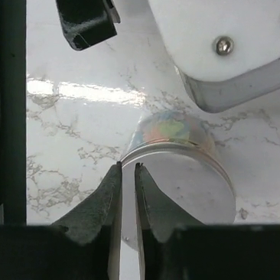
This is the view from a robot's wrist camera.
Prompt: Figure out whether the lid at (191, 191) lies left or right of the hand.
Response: right

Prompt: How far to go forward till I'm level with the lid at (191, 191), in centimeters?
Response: 1.3 centimeters

